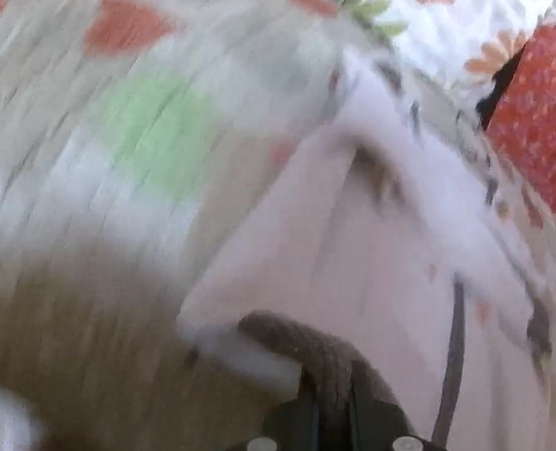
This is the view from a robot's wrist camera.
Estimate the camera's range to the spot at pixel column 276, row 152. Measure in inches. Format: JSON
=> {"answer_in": 10.6}
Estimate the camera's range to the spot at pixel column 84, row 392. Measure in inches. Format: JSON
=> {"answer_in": 5.1}
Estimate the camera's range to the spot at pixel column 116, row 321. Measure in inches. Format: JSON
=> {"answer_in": 6.1}
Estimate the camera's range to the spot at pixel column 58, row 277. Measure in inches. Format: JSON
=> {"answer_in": 5.9}
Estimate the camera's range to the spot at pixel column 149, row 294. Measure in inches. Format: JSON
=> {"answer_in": 6.7}
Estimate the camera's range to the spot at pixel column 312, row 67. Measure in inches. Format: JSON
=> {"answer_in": 14.6}
